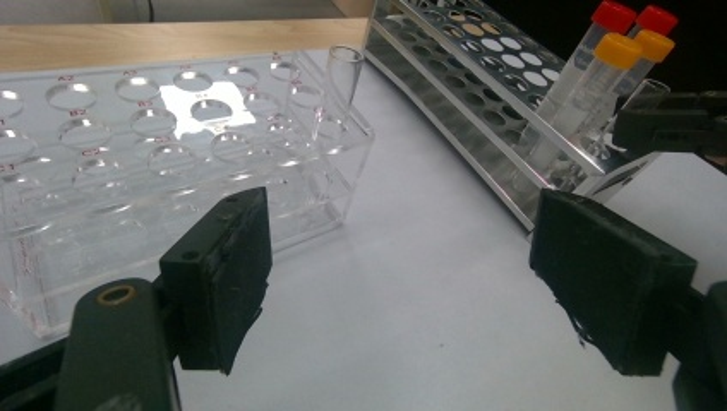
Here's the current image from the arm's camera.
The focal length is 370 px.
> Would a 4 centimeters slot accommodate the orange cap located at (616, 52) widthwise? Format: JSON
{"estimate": true}
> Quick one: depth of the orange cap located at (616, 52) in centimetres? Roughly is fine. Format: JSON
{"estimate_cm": 20}
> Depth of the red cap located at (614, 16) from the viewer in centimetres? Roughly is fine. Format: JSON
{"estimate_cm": 21}
